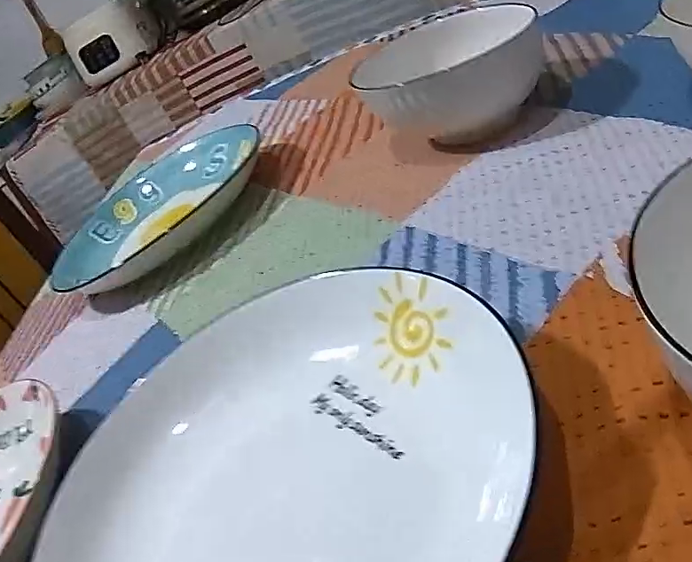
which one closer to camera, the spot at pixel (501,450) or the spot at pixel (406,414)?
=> The spot at pixel (501,450)
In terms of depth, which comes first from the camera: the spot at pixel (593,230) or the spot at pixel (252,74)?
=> The spot at pixel (593,230)
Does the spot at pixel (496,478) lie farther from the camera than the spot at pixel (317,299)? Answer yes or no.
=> No
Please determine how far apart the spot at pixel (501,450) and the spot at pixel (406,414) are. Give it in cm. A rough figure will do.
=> 5 cm
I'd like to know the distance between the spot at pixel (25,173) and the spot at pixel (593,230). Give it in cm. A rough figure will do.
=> 177 cm
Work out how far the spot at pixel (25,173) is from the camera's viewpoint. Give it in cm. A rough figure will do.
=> 170 cm
